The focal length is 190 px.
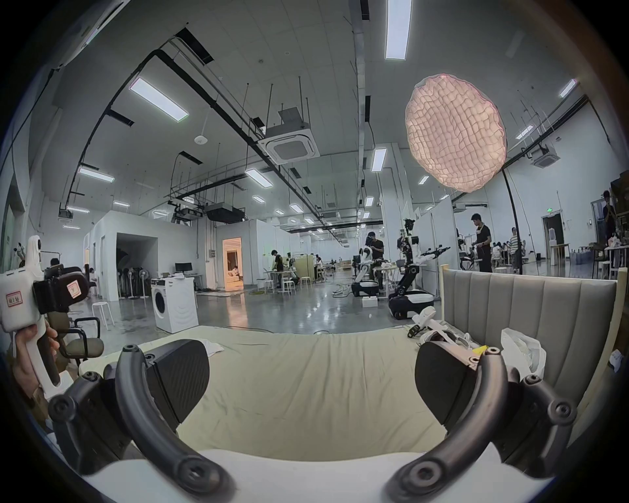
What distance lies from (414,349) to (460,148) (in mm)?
1261

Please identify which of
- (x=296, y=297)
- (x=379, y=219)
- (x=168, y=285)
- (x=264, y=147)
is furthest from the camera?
(x=379, y=219)

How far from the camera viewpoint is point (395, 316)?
100.09 inches

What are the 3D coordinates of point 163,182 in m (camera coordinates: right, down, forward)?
(-6.936, -3.167, 6.316)

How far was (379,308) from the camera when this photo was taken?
3.27 m

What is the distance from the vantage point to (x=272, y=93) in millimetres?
3498

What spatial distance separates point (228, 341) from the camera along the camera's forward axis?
41.48 inches

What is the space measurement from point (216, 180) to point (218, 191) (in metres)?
0.52

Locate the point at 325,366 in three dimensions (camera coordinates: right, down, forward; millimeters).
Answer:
(47, 524, 745)

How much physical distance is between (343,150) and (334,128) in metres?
1.32

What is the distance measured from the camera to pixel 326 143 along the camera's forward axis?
19.727 ft

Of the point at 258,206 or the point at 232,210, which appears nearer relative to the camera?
the point at 232,210

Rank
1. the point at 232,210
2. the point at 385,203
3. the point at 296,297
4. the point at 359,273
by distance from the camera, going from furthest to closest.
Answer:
the point at 232,210 > the point at 385,203 > the point at 296,297 > the point at 359,273

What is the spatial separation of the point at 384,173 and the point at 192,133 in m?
6.75

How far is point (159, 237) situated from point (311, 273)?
642.2 cm

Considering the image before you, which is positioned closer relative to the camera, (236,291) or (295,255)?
(236,291)

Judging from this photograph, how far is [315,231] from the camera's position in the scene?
7881mm

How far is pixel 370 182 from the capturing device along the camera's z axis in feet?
23.66

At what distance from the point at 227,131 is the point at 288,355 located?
624.7 centimetres

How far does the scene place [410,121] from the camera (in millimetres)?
1068

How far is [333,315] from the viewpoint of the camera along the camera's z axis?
328.5 centimetres

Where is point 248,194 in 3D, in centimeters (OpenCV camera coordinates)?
(-306.3, -262.4, 794.8)

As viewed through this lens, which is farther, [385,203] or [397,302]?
[385,203]
